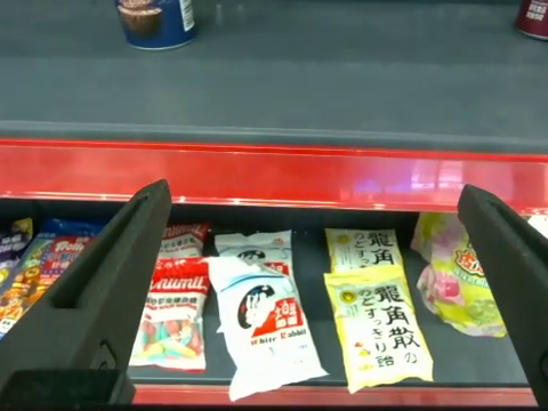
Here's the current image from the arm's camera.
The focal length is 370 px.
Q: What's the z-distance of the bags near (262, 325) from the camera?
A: The range from the camera to the bags near (262, 325) is 0.474 metres.
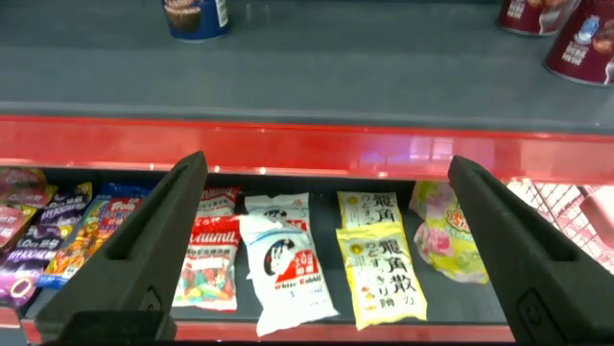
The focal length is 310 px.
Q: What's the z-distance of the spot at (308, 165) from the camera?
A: The range from the camera to the spot at (308, 165) is 0.216 metres.
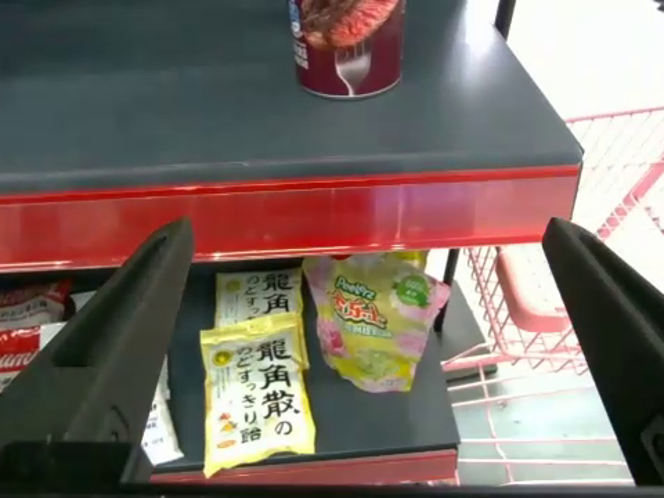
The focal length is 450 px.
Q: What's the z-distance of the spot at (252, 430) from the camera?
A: The range from the camera to the spot at (252, 430) is 0.452 metres.
